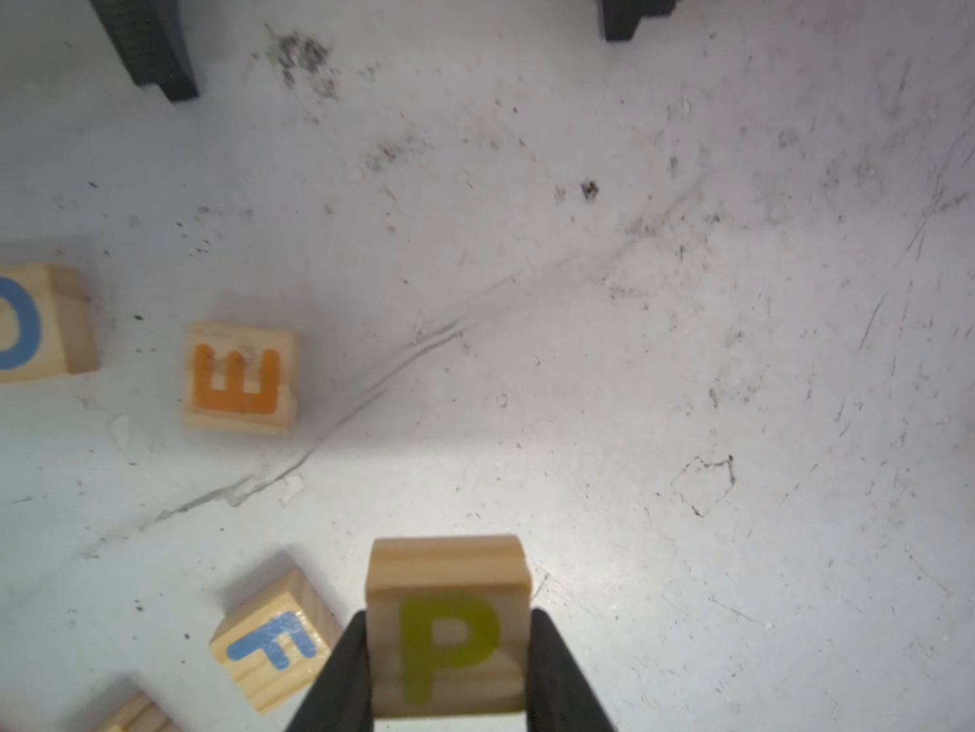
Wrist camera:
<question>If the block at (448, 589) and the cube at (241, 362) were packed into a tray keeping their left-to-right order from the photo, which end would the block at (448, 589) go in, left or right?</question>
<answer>Right.</answer>
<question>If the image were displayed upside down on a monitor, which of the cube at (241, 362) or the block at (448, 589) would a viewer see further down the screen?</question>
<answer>The cube.</answer>
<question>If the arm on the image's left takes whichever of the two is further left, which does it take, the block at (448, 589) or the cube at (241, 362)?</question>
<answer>The cube.</answer>
